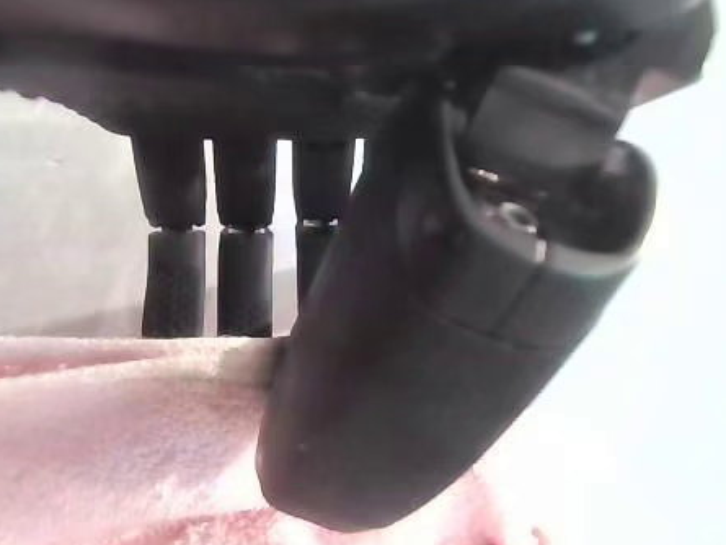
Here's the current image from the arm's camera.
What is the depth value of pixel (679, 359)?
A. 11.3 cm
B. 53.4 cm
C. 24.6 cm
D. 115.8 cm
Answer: C
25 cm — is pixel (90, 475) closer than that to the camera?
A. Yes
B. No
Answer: A
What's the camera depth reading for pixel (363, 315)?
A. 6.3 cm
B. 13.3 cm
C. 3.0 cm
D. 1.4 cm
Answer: A
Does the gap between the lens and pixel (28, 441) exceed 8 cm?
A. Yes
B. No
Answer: A
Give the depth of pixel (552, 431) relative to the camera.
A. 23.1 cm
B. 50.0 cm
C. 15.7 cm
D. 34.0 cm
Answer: A
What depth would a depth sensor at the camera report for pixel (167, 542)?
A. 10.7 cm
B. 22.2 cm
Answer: A
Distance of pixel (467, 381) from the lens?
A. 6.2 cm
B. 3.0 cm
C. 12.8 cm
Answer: A
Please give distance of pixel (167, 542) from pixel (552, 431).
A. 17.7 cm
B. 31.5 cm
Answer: A
